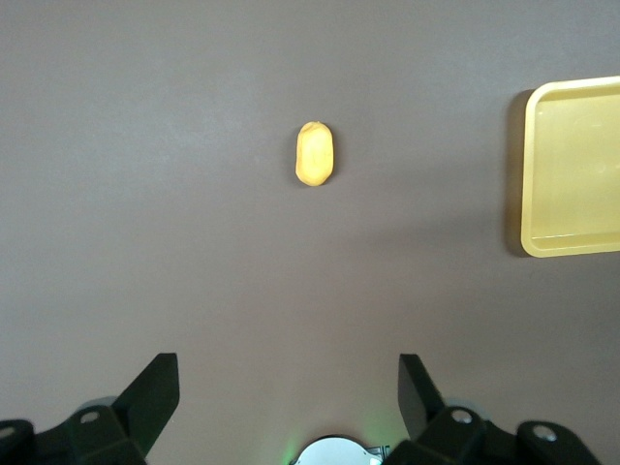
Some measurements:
Point to a potato. Return JSON. Answer: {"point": [317, 154]}
